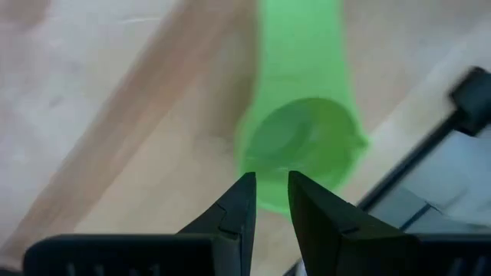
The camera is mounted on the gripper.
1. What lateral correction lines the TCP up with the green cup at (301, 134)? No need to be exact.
Something like 2 centimetres right.
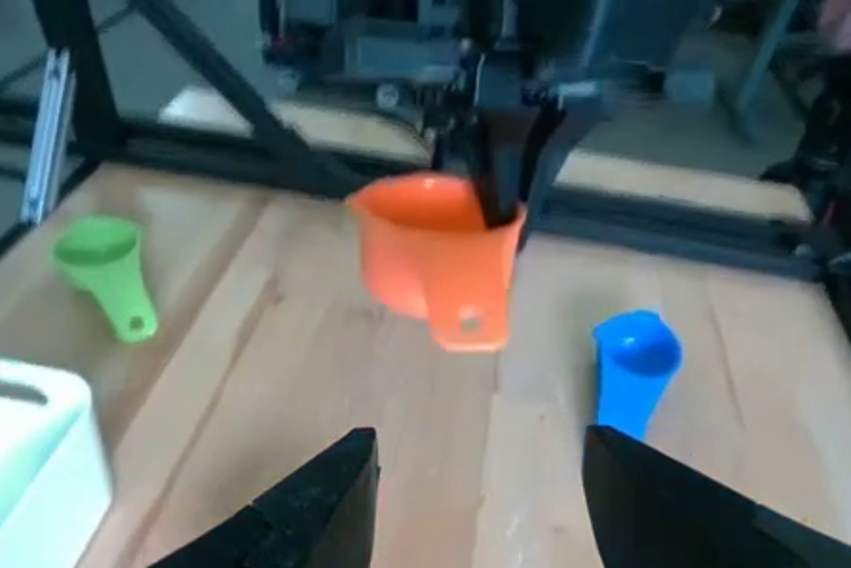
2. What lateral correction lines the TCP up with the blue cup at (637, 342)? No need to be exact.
Something like 16 centimetres right.
